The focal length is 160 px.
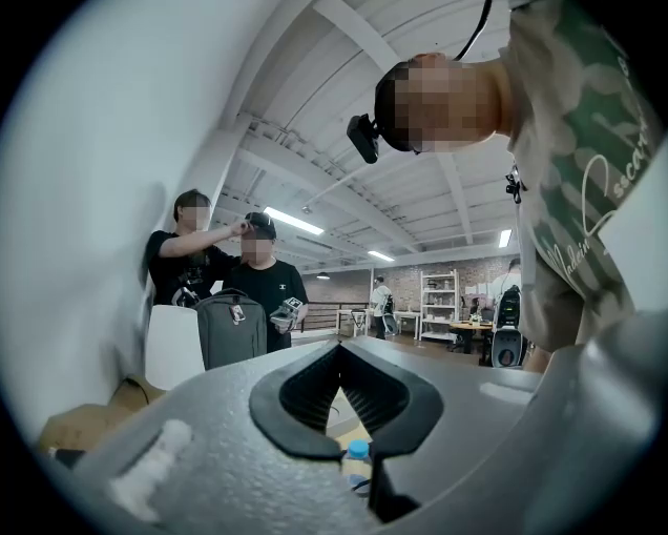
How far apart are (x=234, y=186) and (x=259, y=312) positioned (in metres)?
3.028

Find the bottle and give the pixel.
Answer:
(357,463)

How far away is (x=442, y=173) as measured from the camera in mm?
1846

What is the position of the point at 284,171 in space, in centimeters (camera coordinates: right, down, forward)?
(-62.3, -119.4, 175.4)

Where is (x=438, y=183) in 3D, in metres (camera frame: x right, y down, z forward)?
(1.642, -1.325, 2.052)

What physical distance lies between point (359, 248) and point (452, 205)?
2879 mm

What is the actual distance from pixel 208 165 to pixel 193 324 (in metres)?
1.345

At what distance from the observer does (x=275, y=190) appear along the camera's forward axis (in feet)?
8.807

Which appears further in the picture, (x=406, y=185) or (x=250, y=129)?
(x=406, y=185)

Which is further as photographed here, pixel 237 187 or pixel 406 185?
pixel 237 187

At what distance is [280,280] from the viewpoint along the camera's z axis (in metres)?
0.825

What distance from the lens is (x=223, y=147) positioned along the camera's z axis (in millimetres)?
1035

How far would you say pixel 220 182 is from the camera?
3.614 feet

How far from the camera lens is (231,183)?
7.981 ft

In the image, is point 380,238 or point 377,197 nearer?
point 377,197

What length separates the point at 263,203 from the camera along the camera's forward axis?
3.135m

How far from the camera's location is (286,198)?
9.592 ft

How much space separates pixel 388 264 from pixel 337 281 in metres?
1.722
